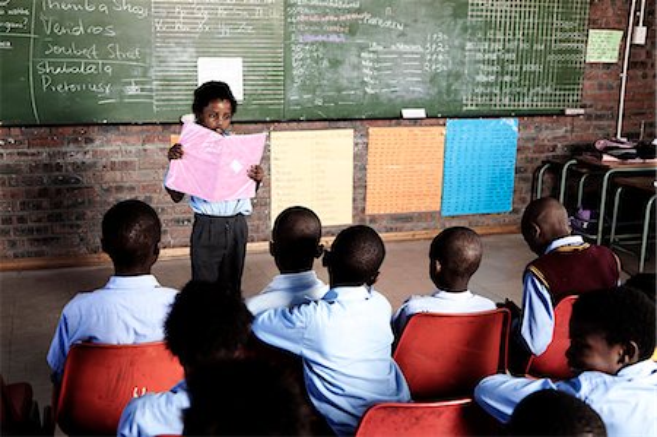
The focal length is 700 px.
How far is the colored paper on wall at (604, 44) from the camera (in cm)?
585.5
